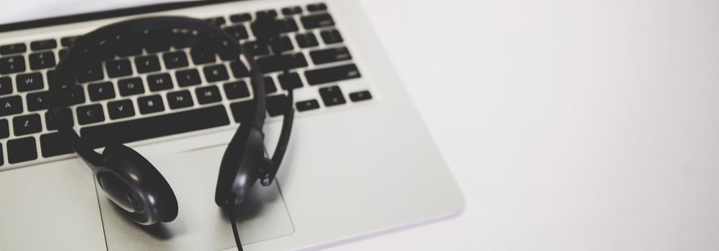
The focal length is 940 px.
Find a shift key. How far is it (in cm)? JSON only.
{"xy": [332, 74], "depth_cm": 66.7}
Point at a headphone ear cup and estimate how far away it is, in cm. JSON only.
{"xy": [240, 166], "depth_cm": 55.9}
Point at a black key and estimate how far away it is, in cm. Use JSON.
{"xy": [156, 127], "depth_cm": 61.4}
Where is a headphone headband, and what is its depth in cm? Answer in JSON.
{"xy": [128, 27], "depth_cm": 64.0}
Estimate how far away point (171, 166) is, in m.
0.602
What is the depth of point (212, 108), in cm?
62.9
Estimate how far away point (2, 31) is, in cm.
65.5
